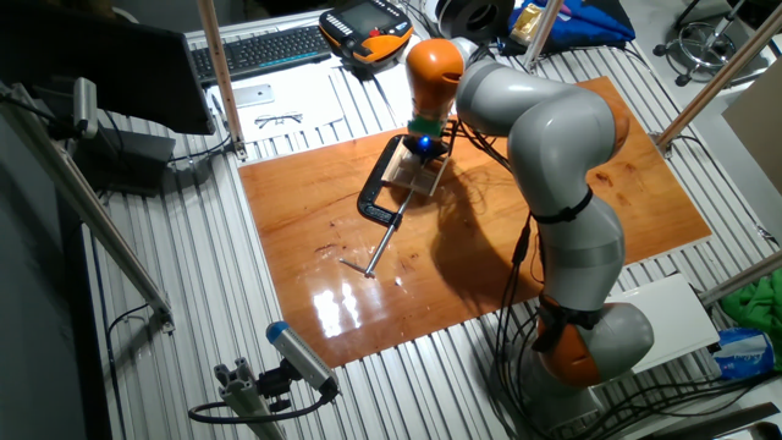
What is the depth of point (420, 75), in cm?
116.7
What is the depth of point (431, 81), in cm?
116.0
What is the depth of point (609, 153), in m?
0.907
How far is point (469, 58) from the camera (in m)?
1.200
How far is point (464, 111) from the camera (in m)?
1.068
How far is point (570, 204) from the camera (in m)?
0.893
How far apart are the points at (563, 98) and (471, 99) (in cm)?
18.4
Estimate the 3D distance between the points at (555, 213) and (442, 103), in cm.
43.8
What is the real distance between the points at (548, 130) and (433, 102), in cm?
41.7
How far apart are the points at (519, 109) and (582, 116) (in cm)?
15.2
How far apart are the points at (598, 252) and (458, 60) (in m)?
0.504
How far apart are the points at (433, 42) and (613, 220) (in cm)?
52.8
